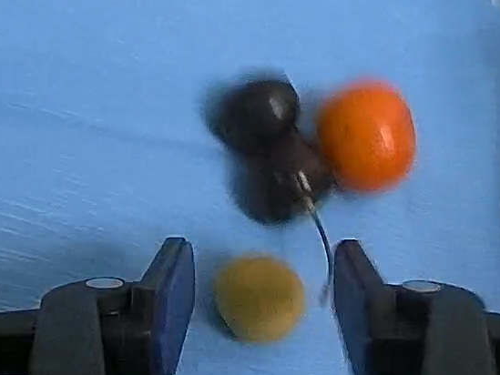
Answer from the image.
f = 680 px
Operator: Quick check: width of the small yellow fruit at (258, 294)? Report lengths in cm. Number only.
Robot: 2.6
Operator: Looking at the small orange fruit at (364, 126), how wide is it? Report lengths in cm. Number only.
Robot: 3.3
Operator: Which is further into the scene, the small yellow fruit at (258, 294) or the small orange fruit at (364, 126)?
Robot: small orange fruit
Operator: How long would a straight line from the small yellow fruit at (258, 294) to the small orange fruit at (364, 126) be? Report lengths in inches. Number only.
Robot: 2.7
